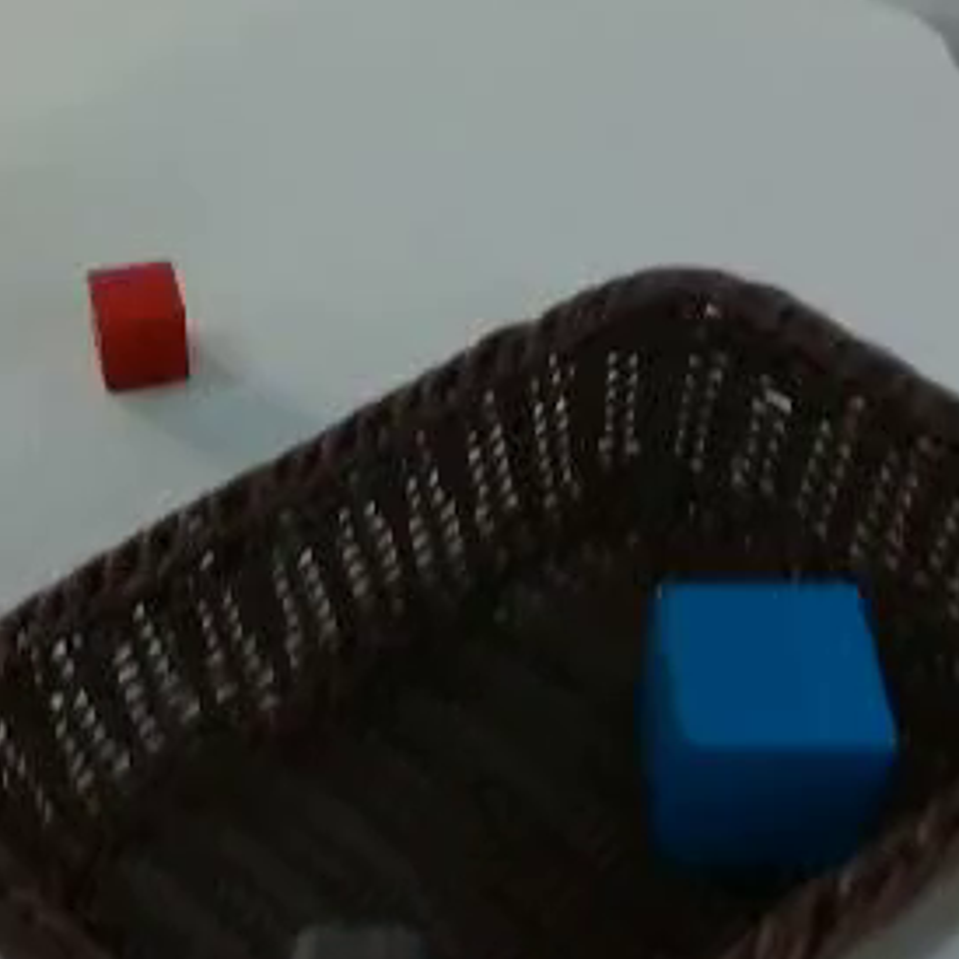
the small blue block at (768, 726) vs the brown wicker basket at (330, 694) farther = The brown wicker basket.
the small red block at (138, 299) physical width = 2.9 cm.
